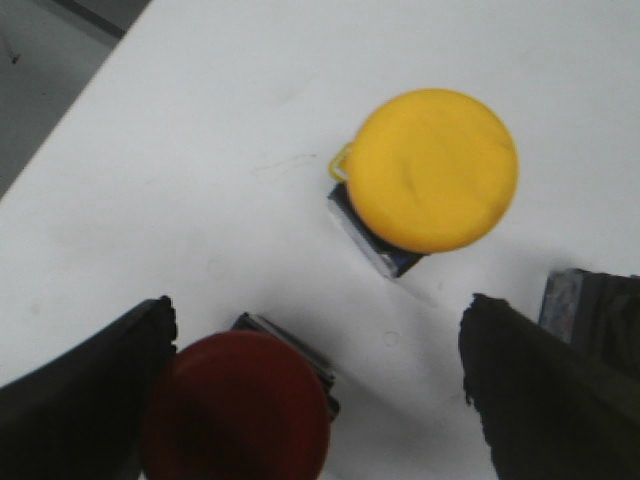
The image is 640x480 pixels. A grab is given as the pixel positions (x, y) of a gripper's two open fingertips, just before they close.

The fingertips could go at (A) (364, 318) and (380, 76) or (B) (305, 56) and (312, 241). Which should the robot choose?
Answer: A

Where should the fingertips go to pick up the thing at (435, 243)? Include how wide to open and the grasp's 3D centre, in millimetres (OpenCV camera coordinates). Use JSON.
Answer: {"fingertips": [[327, 128], [496, 265]], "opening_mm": 61, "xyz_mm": [25, -7, 139]}

